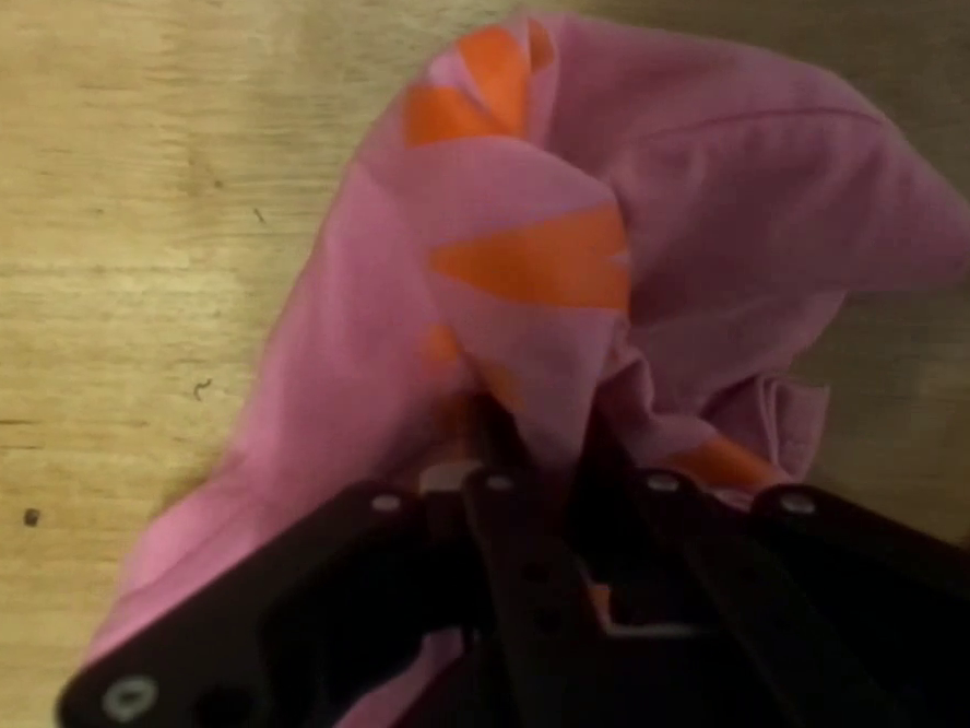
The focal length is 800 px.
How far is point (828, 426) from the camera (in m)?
0.175
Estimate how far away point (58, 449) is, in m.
0.194
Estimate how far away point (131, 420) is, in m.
0.191
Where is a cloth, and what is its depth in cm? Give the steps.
Pixel: (631, 194)
Edge pixels: (443, 53), (549, 474)
Apparent size = √((549 - 443)² + (474 - 53)²) = 434 px
True size ≈ 8.3 cm
Distance from the camera = focal length × true size / apparent size = 800 × 8.3 / 434 = 15.3 cm
